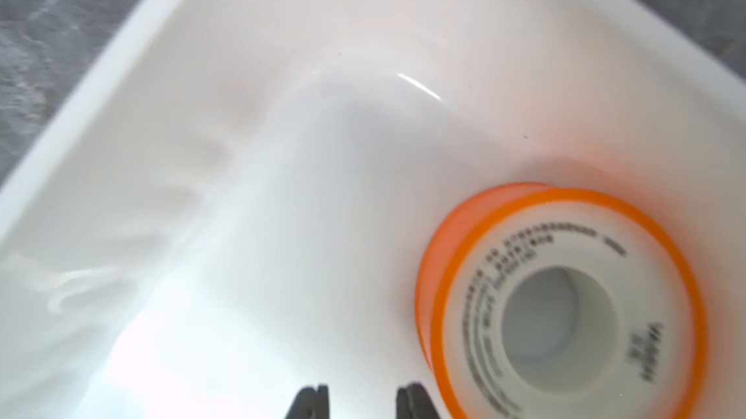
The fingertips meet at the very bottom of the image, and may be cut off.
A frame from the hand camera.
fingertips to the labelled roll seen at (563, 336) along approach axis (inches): 1.2
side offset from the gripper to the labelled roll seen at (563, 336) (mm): right by 58
